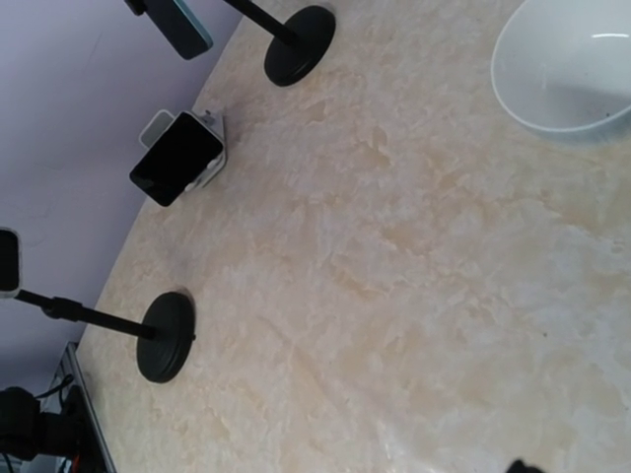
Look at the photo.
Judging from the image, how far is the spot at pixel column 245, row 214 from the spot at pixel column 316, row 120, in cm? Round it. 13cm.
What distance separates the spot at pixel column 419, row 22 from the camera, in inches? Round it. 18in.
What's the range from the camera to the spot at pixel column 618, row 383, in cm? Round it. 24cm.
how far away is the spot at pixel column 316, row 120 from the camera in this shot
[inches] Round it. 21in.
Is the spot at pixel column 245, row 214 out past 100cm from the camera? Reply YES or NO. NO.
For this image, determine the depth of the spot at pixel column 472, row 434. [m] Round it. 0.30m.
